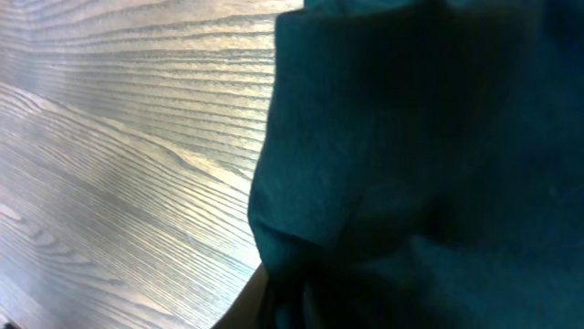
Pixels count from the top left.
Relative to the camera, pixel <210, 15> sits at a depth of 20.1 centimeters.
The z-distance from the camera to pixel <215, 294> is 25.0 centimeters.
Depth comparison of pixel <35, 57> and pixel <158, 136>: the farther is pixel <35, 57>.
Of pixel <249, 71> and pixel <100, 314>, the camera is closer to pixel <249, 71>.
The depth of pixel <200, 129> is 22.3 centimeters.
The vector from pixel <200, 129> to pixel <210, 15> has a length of 8.0 centimeters.
